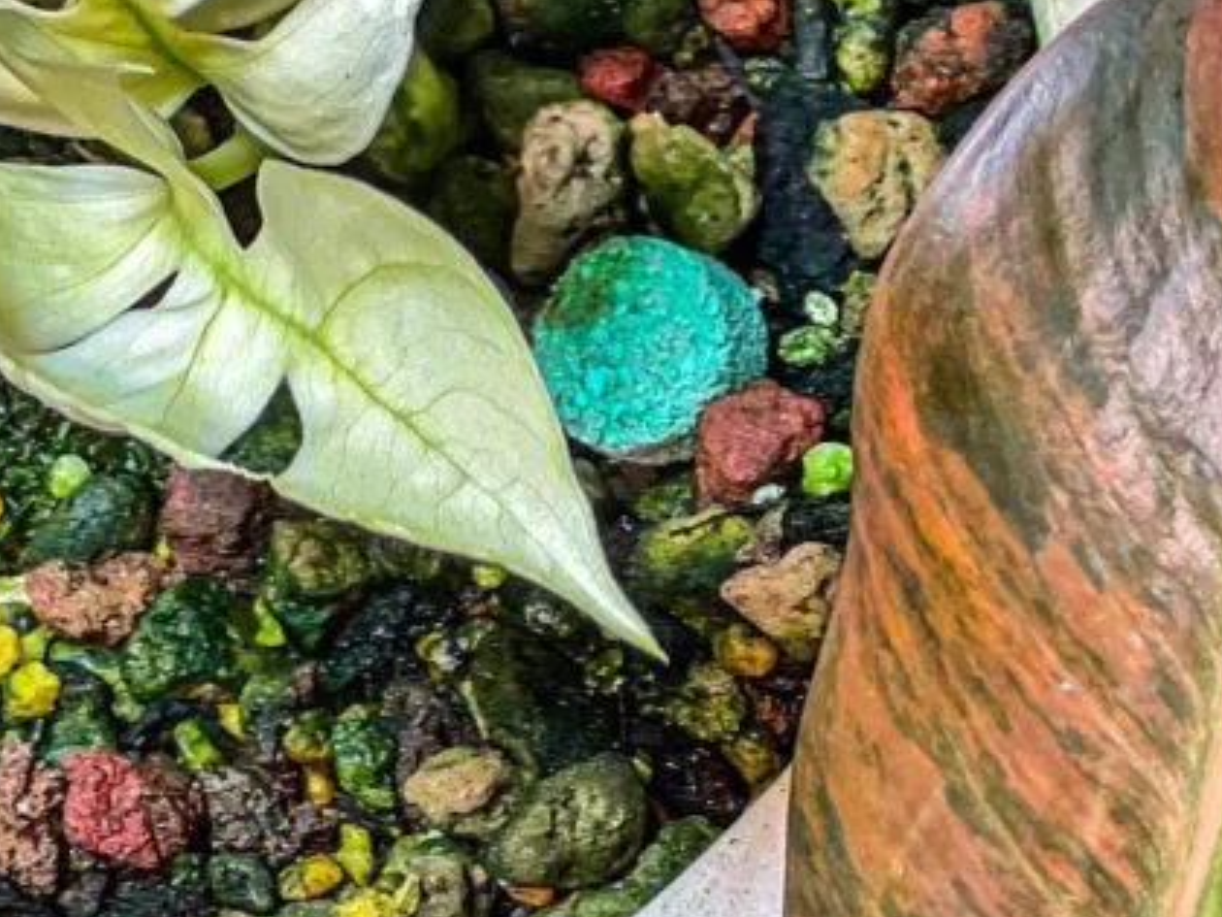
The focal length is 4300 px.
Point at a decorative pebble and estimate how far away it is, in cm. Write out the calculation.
Location: (647, 342)
Endpoints: (548, 385), (752, 292)
Size in pixels = √((752 − 548)² + (385 − 292)²) = 224 px
Actual size ≈ 1.8 cm
Distance = focal length × actual size / size in pixels = 4300 × 1.8 / 224 = 34.6 cm
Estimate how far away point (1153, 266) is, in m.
0.214
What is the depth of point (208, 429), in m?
0.298
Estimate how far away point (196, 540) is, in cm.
35.1
